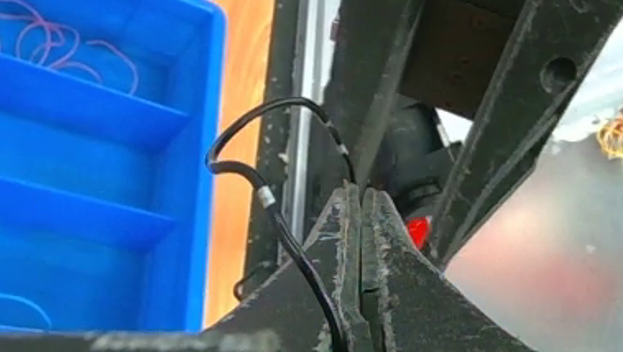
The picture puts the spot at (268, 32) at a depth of 68.4 centimetres.
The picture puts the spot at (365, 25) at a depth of 17.6 centimetres.
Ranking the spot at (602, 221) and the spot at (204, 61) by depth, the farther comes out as the spot at (602, 221).
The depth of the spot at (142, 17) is 53.7 centimetres.
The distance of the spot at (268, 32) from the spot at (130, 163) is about 21.9 centimetres.
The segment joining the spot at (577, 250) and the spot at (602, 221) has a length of 8.2 centimetres.
